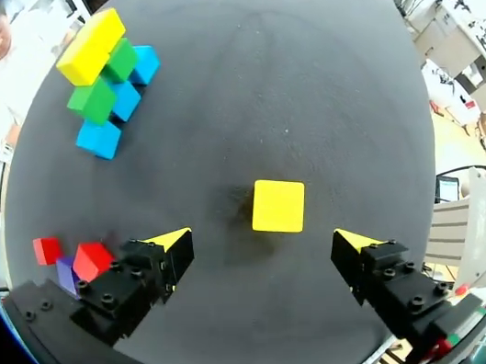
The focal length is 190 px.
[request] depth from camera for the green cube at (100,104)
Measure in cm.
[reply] 10.7 centimeters
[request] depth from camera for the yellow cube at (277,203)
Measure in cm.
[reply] 11.1 centimeters
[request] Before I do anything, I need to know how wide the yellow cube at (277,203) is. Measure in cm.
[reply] 3.0 centimeters
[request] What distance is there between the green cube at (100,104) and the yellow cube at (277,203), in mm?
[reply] 152 millimeters
